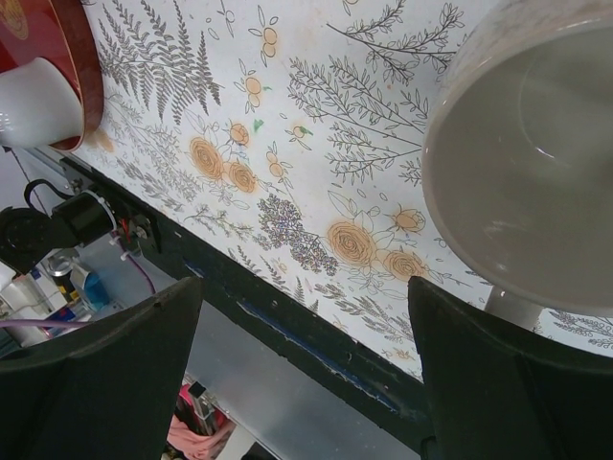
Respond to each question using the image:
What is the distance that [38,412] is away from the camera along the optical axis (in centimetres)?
6.0

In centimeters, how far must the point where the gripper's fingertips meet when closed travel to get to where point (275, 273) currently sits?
21.5

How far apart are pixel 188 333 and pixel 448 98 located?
11.1cm

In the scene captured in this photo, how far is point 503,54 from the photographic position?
83 mm

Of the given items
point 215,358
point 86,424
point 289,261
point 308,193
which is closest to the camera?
point 86,424

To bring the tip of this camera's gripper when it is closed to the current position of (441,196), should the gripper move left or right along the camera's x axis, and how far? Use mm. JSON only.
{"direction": "right", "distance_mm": 42}

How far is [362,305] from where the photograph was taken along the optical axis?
0.307 meters

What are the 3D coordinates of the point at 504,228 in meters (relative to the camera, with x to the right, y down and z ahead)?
(0.066, -0.002, 0.125)

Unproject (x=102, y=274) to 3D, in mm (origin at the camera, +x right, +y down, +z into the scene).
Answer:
(-424, 83, 774)

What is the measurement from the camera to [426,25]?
167 mm

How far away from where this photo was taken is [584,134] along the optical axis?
6.08 inches

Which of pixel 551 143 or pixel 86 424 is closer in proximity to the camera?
pixel 86 424

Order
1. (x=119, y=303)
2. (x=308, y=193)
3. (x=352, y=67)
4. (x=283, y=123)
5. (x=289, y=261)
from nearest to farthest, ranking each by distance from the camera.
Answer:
(x=352, y=67), (x=283, y=123), (x=308, y=193), (x=289, y=261), (x=119, y=303)

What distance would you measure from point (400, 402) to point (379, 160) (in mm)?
250

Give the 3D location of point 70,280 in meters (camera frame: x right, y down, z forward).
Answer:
(-0.521, 0.102, 0.822)

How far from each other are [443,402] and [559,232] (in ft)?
0.228

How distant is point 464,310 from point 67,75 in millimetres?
442

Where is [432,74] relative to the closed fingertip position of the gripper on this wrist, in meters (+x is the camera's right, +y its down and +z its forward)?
(0.061, -0.095, 0.028)

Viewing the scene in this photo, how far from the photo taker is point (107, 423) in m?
0.080

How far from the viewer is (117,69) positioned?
0.327 m

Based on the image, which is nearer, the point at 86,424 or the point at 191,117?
the point at 86,424

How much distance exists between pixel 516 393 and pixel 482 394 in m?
0.015

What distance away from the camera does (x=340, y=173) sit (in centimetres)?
24.5

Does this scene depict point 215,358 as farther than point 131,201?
Yes

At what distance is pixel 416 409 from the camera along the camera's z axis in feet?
1.147

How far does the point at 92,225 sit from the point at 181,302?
1.384ft

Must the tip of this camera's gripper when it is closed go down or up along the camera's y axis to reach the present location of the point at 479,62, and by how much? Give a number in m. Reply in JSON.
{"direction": "up", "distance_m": 0.059}
